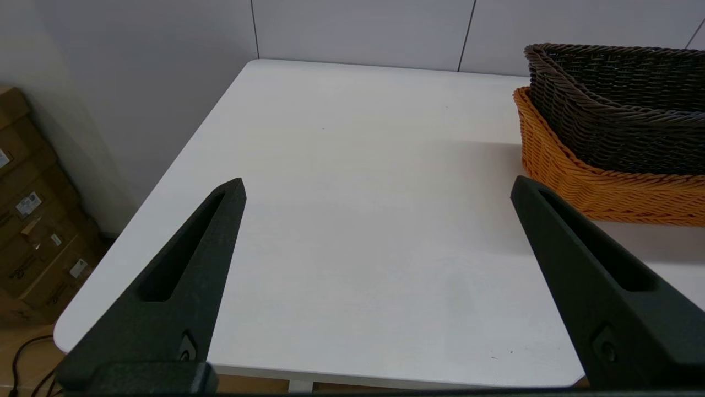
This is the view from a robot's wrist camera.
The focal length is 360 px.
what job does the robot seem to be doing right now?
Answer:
it's not clear, since the gripper is open and holding nothing, though it may be about to start a pick or place job.
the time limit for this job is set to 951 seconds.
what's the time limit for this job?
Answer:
951 seconds
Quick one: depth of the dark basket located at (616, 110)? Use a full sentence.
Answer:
From where the picture was taken, the dark basket located at (616, 110) is about 31.7 centimeters away.
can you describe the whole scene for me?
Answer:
an open dark gripper is over a mostly empty white table, with a dark woven basket and an orange-brown one together on the right. behind the table there's a pale grey panelled wall, and cardboard boxes are stacked on the left with some cables on the floor nearby.
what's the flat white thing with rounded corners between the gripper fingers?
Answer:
it's a white tabletop.
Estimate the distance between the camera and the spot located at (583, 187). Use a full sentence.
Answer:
The distance from the camera to the spot located at (583, 187) comes out to 35.8 centimeters.
